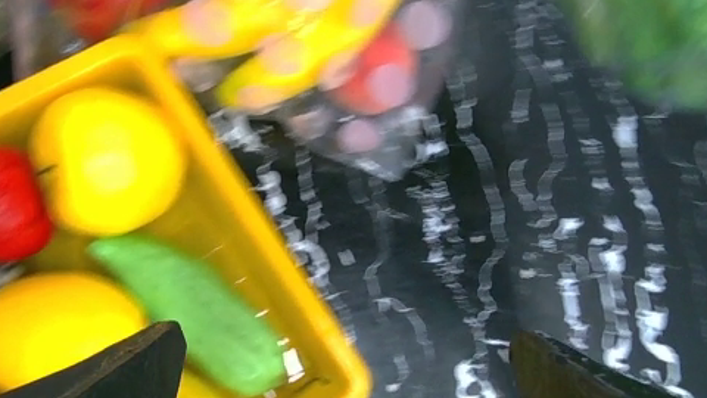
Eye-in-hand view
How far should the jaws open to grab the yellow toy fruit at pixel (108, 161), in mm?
approximately 72 millimetres
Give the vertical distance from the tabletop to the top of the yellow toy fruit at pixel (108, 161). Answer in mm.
approximately 71 millimetres
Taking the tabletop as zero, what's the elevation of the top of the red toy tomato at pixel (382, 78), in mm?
approximately 80 millimetres
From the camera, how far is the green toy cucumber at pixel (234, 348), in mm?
approximately 325 millimetres
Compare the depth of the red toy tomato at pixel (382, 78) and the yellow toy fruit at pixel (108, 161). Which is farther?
the red toy tomato
